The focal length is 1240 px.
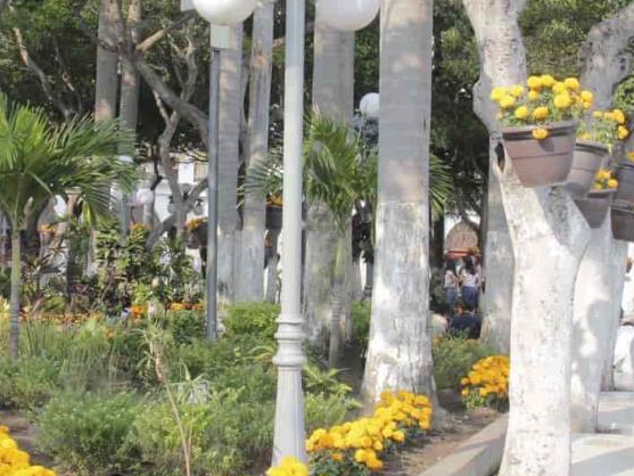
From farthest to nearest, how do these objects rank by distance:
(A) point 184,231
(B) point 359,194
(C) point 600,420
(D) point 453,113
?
(D) point 453,113 → (A) point 184,231 → (B) point 359,194 → (C) point 600,420

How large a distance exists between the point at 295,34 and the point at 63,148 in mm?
4491

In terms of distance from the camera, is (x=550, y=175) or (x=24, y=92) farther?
(x=24, y=92)

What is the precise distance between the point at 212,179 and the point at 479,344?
374 cm

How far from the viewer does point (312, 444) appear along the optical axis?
7642 mm

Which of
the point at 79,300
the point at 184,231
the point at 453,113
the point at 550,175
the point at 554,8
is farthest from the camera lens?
the point at 453,113

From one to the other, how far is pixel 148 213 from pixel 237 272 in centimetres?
972

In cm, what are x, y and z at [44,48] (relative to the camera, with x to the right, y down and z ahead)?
(-618, -430, 2767)

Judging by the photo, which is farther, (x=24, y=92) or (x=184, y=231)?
(x=24, y=92)

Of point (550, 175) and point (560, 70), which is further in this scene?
point (560, 70)

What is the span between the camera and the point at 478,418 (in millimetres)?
10593

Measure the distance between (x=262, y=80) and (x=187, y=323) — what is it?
5.01m

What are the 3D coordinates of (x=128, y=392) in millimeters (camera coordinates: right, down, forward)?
(-1309, 1066, 8584)

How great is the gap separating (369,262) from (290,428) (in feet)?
72.4

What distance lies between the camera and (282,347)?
22.1ft

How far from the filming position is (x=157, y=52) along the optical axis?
1020 inches

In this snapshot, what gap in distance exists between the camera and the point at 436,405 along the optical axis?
10.4 m

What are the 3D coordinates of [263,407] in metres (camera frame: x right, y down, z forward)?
(-0.37, 1.15, 8.51)

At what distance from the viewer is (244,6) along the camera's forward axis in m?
6.78

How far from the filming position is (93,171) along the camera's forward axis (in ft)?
36.6

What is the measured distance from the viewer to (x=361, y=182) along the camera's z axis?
42.2 ft

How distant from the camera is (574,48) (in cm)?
1906

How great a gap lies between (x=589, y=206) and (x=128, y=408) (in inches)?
126
